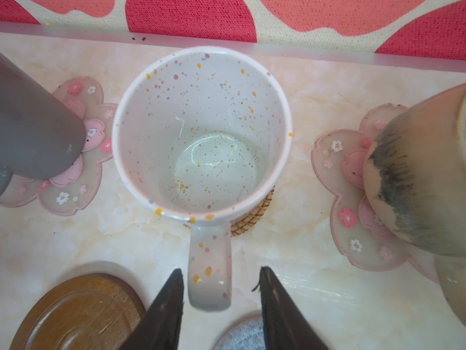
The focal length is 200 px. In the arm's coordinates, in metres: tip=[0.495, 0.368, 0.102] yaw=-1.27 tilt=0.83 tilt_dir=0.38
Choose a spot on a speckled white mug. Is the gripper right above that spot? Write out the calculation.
Speckled white mug: pixel (201, 137)
Spot straight below the gripper: (218, 279)
Gap right in the image ≈ -0.018 m
Gap up in the image ≈ 0.097 m
Image right, in the arm's axes = (cos(yaw), sin(yaw)) = (cos(-1.27), sin(-1.27)) = (0.296, -0.955)
Image up, in the arm's axes = (-sin(yaw), cos(yaw)) = (0.955, 0.296)
Move = gap right * image right + gap up * image up = -0.018 * (0.296, -0.955) + 0.097 * (0.955, 0.296) = (0.087, 0.046) m
Target = tip + move = (0.495, 0.368) + (0.087, 0.046) = (0.582, 0.414) m
Distance to move = sqrt(0.087^2 + 0.046^2) = 0.098 m
Lined up (within 0.02 m)? 0.098 >= 0.02, so no
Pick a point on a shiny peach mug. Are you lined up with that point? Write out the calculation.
Shiny peach mug: pixel (430, 164)
Spot straight below the gripper: (218, 279)
Gap right in the image ≈ 0.113 m
Gap up in the image ≈ 0.051 m
Image right, in the arm's axes = (cos(yaw), sin(yaw)) = (cos(-1.27), sin(-1.27)) = (0.296, -0.955)
Image up, in the arm's axes = (-sin(yaw), cos(yaw)) = (0.955, 0.296)
Move = gap right * image right + gap up * image up = 0.113 * (0.296, -0.955) + 0.051 * (0.955, 0.296) = (0.082, -0.093) m
Target = tip + move = (0.495, 0.368) + (0.082, -0.093) = (0.577, 0.275) m
Distance to move = sqrt(0.082^2 + (-0.093)^2) = 0.124 m
Lined up (within 0.02 m)? 0.124 >= 0.02, so no
